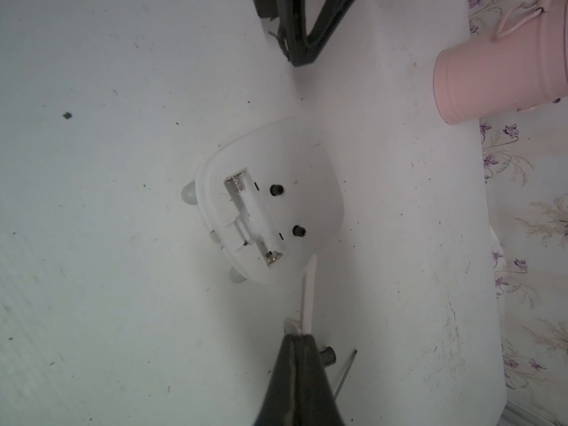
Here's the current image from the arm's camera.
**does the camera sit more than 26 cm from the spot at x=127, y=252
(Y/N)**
N.

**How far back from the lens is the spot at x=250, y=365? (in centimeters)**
18.6 cm.

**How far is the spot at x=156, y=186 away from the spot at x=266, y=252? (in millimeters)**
79 mm.

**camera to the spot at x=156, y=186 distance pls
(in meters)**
0.151 m.

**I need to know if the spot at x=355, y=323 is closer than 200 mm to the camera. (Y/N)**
N.

